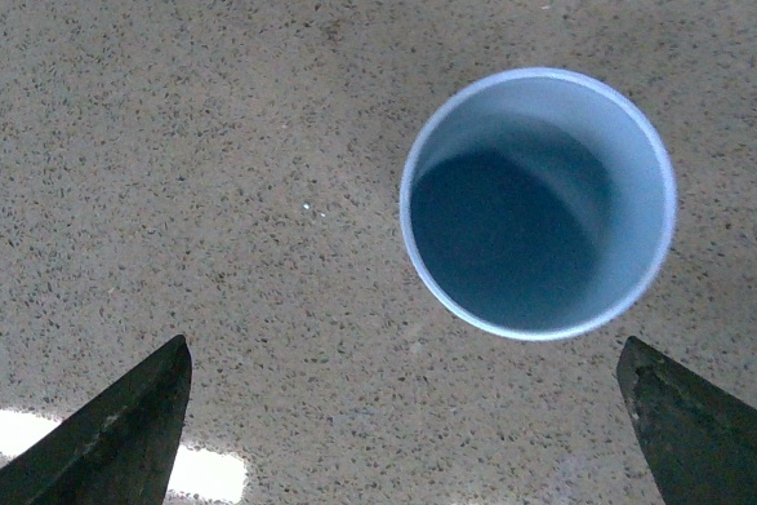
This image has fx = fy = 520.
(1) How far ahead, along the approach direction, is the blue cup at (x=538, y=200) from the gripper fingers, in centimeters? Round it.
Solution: 14 cm
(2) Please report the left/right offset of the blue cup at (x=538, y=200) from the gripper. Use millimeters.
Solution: 79 mm right
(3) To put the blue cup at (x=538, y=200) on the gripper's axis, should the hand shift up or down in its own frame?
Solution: down
